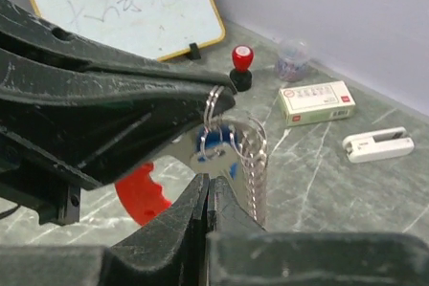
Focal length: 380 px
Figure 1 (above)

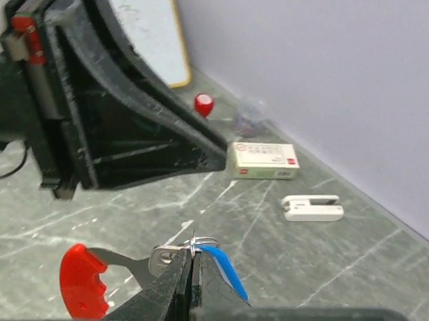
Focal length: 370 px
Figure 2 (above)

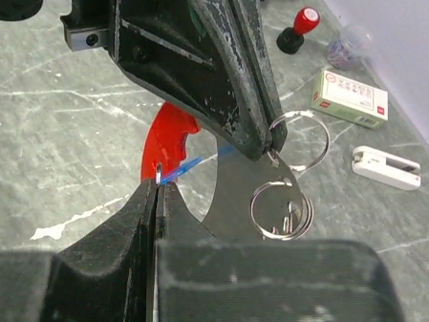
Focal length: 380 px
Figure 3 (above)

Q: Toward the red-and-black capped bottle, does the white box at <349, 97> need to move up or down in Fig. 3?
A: up
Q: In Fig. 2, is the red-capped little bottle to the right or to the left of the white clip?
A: left
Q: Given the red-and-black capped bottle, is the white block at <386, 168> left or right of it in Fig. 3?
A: right
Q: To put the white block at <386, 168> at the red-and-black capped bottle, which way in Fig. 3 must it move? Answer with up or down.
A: up
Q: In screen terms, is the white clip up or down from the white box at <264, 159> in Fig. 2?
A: down
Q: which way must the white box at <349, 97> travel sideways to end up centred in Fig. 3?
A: left
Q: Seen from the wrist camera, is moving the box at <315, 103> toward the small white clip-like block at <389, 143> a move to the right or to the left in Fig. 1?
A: right
